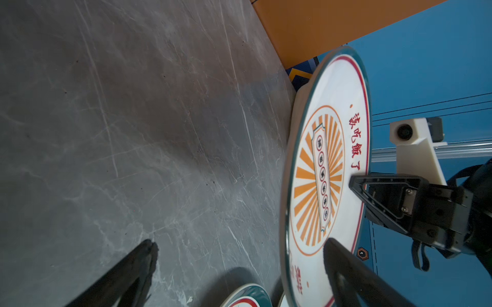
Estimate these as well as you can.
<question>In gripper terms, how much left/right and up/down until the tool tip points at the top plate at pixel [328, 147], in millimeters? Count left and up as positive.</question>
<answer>(-85, 18)</answer>
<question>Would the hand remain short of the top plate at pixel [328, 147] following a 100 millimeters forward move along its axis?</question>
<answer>No.</answer>
